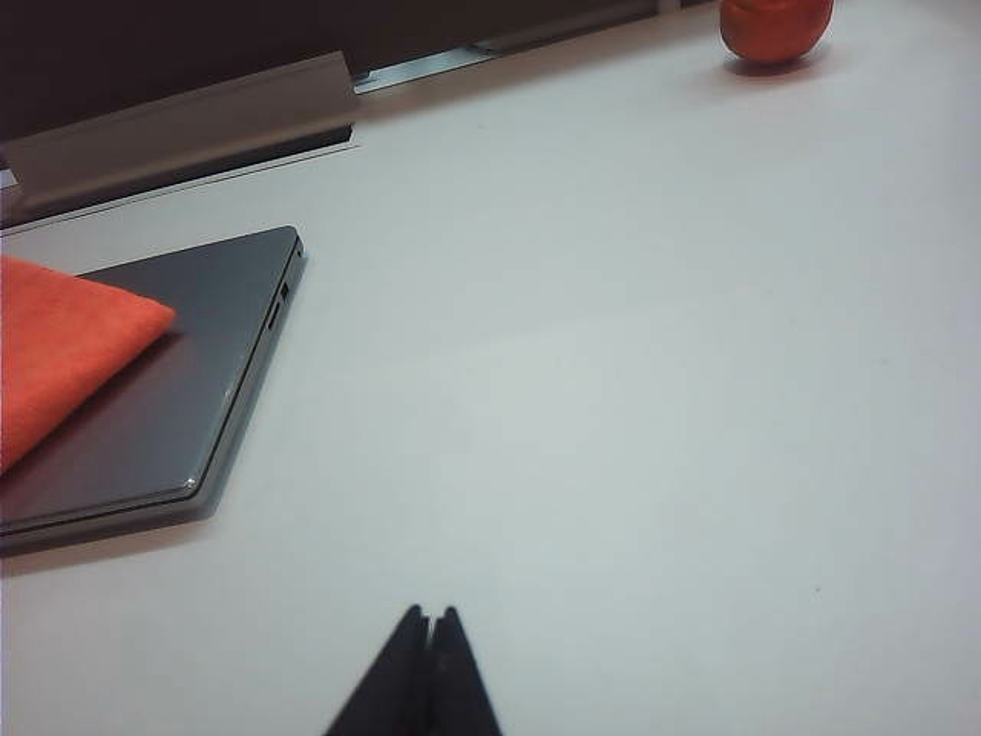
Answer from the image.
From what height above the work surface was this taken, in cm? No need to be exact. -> 20 cm
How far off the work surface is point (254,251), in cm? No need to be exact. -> 2 cm
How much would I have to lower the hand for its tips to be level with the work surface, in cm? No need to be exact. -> 11 cm
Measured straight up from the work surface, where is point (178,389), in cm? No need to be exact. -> 2 cm
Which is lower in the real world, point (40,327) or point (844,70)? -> point (844,70)
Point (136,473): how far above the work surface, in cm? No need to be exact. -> 2 cm
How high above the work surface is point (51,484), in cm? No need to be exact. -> 2 cm
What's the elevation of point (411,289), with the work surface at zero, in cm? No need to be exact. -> 0 cm
